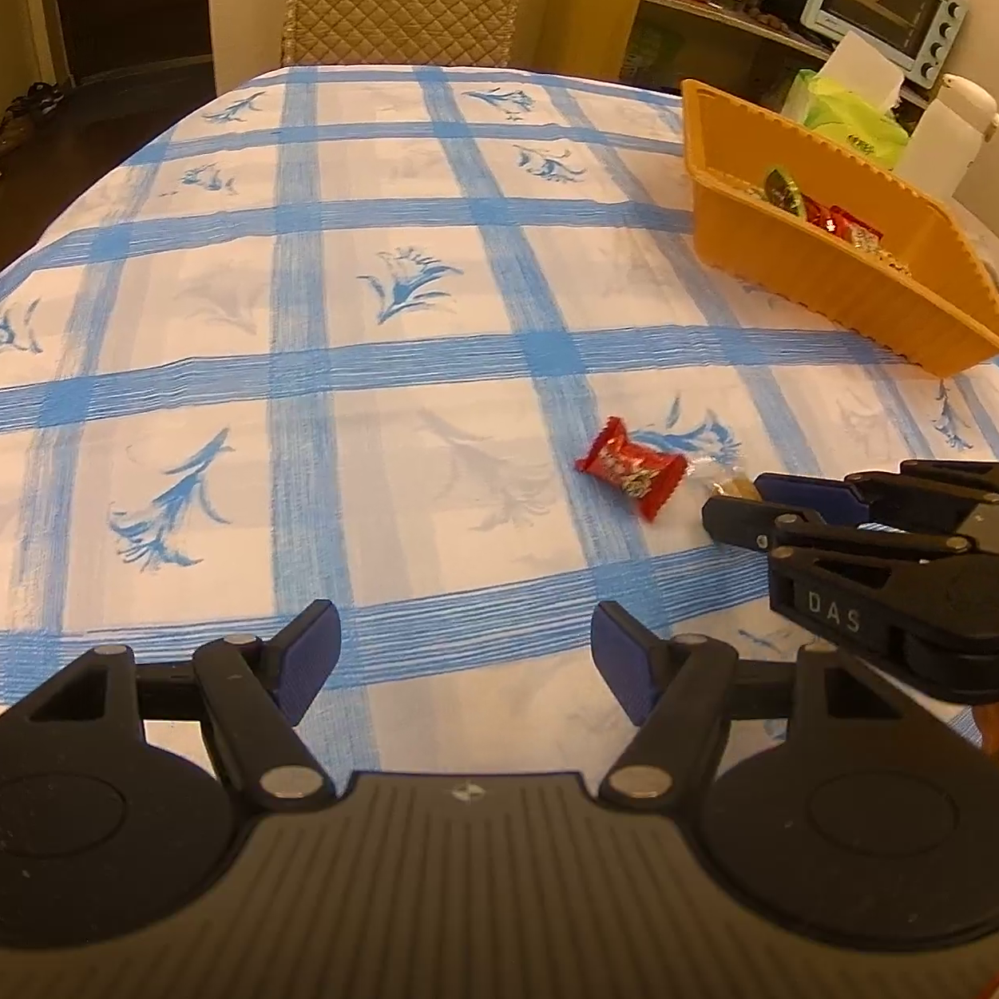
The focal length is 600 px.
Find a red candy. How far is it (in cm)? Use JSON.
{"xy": [648, 474], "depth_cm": 21.9}
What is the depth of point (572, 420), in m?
0.25
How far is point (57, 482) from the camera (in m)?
0.20
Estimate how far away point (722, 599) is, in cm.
21.6
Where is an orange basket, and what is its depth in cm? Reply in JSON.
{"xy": [945, 315], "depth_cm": 27.1}
